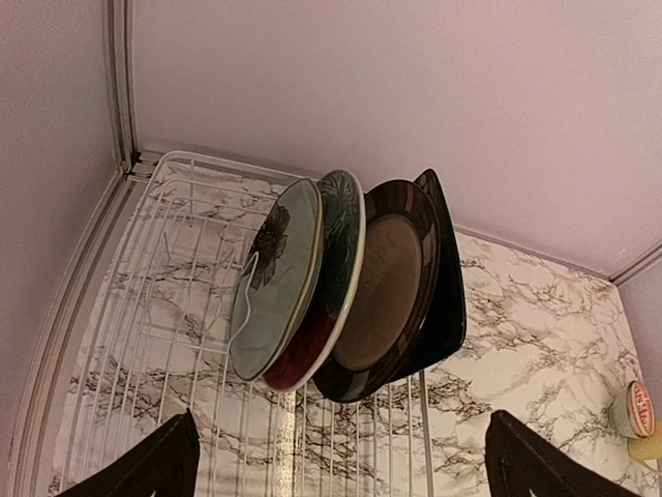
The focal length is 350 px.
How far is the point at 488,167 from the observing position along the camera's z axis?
0.520 meters

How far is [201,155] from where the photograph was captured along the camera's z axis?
1.696 feet

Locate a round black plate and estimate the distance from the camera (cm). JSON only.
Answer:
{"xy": [385, 288], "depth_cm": 30.5}

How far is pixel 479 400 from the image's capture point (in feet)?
1.452

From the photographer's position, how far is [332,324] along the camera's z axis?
23.1 cm

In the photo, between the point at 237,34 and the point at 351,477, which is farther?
the point at 237,34

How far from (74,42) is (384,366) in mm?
461

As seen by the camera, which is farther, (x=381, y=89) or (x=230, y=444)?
(x=381, y=89)

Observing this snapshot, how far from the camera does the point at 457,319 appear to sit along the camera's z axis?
0.786ft

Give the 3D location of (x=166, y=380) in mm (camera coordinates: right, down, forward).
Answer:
(-187, 137, 333)

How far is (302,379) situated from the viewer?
0.245 meters

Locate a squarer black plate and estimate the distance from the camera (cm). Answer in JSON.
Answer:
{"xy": [446, 278], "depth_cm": 25.3}

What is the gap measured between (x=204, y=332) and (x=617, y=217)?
0.804 meters

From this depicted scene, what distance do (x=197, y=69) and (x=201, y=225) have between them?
8.50 inches

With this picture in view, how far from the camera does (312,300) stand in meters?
0.257

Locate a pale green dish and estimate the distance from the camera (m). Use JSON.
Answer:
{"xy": [274, 278], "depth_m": 0.299}

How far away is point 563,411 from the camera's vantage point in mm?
473

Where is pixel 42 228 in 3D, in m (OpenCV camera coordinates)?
(-0.343, -0.031, 0.305)

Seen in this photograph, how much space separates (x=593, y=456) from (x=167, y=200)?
0.833 m

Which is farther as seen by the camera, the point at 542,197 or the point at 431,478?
the point at 542,197
